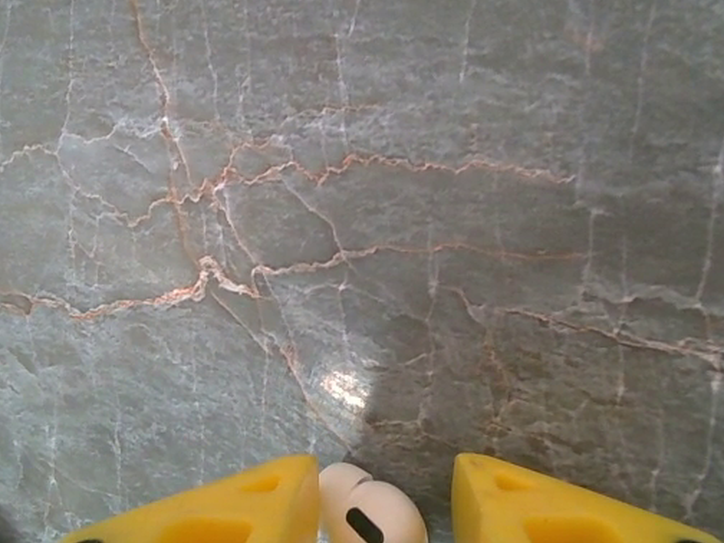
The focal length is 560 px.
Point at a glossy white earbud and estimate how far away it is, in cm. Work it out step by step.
Pixel: (374, 527)
Endpoints: (330, 540), (427, 537)
Size in the image = √((427 − 330)² + (540 − 537)²) = 97 px
True size ≈ 1.6 cm
Depth = focal length × true size / size in the image = 560 × 1.6 / 97 = 9.2 cm
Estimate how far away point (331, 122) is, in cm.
9.4
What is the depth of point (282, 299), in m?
0.10
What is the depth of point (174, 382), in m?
0.12
